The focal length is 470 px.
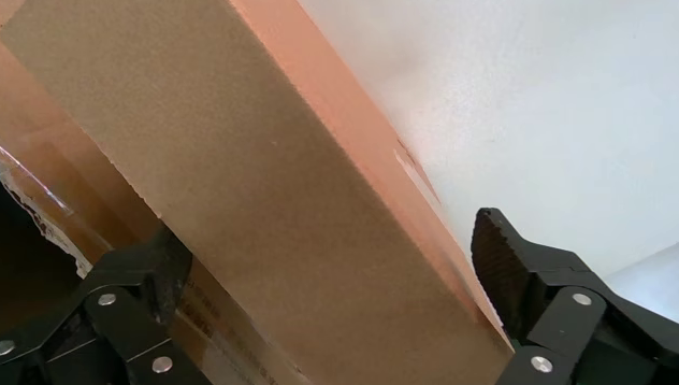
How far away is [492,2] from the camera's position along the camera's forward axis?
1.014ft

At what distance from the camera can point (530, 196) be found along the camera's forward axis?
363mm

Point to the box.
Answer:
[269, 183]

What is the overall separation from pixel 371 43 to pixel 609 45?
0.155m

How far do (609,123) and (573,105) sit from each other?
3.0 centimetres

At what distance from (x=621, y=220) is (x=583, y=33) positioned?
147 millimetres

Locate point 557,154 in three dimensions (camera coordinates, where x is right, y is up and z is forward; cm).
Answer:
(15.4, 2.7, 35.0)

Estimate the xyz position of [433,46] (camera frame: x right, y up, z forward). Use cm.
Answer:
(6.1, 9.6, 31.8)

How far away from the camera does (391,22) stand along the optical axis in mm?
311

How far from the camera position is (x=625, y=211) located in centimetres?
37.0

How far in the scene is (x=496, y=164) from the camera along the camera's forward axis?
0.352m

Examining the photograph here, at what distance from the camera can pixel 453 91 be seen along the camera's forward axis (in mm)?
330

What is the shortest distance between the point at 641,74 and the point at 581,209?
0.100 meters

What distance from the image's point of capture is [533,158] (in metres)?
0.351

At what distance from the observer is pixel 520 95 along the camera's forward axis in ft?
1.091
